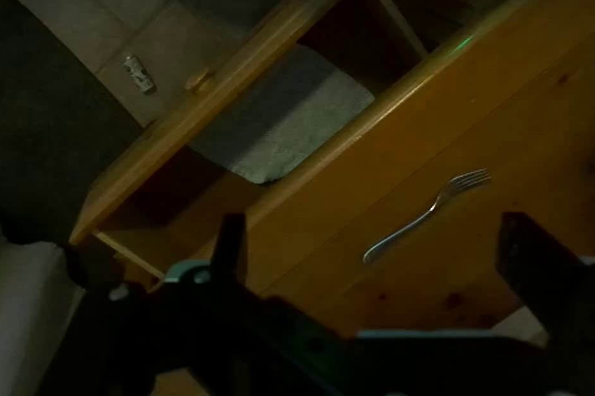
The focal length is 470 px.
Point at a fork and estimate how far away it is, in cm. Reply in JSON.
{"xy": [416, 218], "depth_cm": 55.7}
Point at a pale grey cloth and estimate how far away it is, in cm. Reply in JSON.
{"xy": [296, 110], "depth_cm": 73.5}
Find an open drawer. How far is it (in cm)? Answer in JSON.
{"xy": [228, 94], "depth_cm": 56.4}
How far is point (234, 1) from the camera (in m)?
1.254
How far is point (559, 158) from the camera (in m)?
0.547
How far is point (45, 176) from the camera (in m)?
1.375
